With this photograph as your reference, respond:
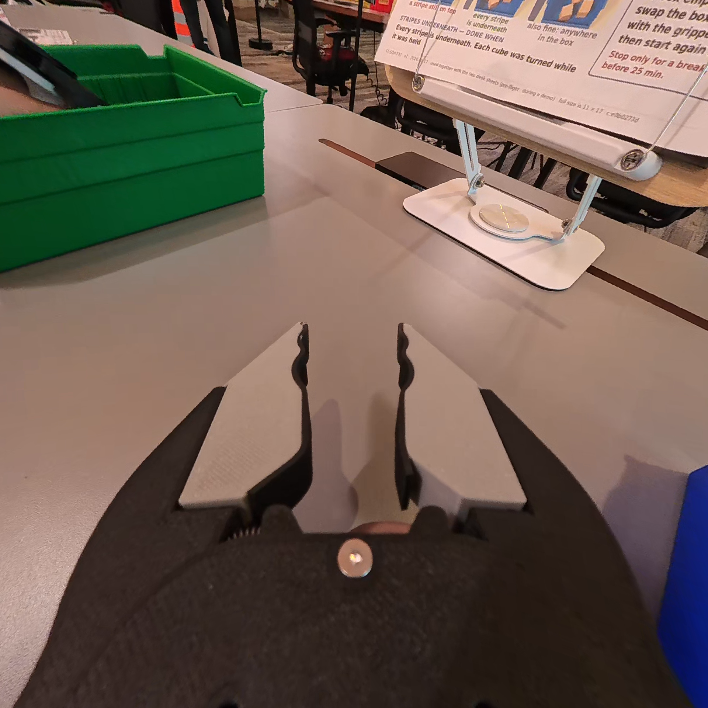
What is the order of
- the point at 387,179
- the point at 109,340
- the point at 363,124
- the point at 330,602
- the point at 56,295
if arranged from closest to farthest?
the point at 330,602, the point at 109,340, the point at 56,295, the point at 387,179, the point at 363,124

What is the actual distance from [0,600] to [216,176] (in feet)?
1.15

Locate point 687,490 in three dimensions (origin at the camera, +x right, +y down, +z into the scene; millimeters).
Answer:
(214, 88, 190)

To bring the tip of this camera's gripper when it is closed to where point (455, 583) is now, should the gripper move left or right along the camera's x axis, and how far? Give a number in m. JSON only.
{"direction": "right", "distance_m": 0.016}

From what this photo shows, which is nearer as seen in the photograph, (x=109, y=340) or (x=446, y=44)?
(x=109, y=340)

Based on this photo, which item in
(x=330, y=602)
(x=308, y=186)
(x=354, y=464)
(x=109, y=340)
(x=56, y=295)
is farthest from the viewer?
(x=308, y=186)

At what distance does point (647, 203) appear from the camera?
1372 mm

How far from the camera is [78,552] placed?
0.468 ft

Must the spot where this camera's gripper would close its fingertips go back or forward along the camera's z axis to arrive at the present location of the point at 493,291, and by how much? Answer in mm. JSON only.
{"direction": "forward", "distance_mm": 149}

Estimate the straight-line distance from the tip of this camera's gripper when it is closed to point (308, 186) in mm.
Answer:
332

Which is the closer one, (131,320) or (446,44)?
(131,320)

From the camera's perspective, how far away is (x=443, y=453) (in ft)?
0.24

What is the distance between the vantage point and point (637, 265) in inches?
14.18

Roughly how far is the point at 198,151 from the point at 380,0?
2.92 m

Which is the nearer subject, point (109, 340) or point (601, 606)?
point (601, 606)

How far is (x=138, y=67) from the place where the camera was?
0.36m

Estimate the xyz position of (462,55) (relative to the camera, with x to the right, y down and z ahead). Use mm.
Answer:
(92, -252, 251)

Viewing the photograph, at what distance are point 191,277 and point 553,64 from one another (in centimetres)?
33.1

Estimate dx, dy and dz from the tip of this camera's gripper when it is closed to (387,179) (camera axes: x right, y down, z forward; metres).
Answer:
(0.051, -0.246, 0.289)

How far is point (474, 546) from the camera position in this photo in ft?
0.17

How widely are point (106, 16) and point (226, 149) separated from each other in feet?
4.37

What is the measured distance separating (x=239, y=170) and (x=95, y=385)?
264 mm

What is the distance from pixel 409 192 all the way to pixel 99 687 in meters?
0.48

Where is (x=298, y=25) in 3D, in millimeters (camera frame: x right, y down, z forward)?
(-414, -2451, 2217)

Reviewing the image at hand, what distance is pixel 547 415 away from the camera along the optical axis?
0.22 metres

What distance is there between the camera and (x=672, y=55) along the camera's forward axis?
18.3cm

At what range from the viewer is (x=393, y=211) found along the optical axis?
0.38 m
